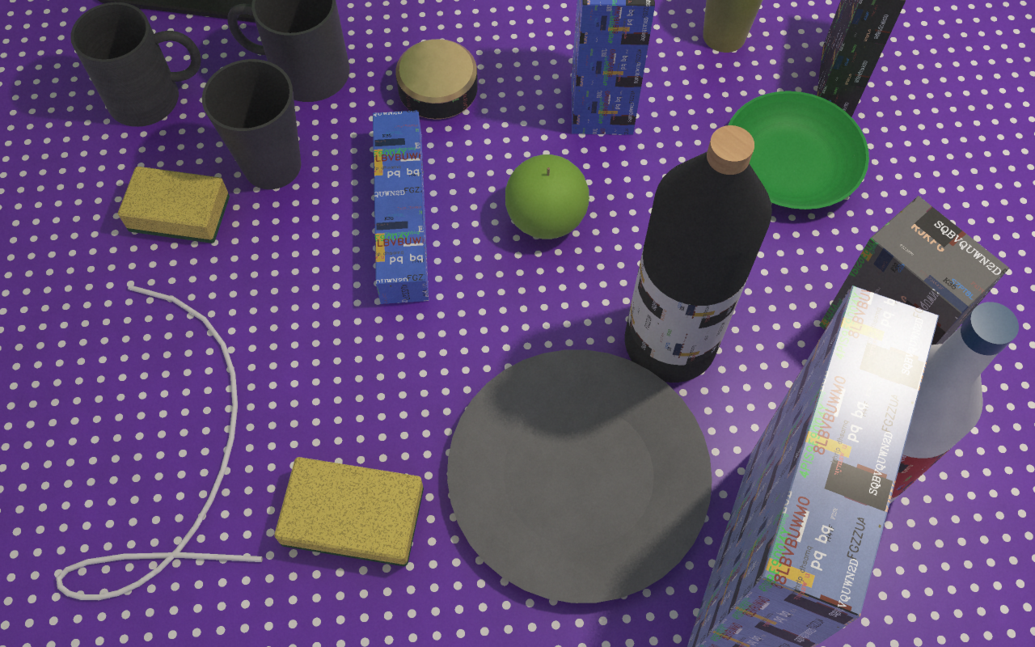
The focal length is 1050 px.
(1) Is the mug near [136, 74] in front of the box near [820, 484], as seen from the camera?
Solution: No
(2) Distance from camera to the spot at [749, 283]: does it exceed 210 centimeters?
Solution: No
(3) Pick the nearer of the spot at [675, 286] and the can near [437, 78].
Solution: The nearer one is the spot at [675, 286].
